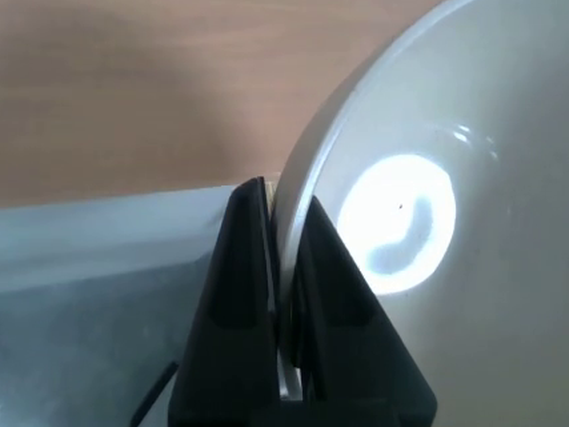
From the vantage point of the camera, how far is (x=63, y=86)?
260mm

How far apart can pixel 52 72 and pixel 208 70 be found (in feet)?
0.332

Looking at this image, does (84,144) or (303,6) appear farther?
(303,6)

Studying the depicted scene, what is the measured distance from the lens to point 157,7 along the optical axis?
0.294 metres

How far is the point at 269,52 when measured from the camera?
32.6 cm

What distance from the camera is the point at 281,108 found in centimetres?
32.2

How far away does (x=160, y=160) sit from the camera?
277mm

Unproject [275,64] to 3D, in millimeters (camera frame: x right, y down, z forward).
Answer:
(-8, -110, 326)

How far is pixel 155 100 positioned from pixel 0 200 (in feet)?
0.370

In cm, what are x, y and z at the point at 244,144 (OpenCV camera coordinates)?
(-2.9, -4.7, 30.4)

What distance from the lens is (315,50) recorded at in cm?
34.5

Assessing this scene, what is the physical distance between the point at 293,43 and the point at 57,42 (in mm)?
168

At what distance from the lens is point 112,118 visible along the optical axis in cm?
26.9

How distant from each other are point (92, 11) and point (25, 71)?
6.0 cm

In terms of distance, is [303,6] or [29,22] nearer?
[29,22]

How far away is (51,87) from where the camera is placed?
0.842ft
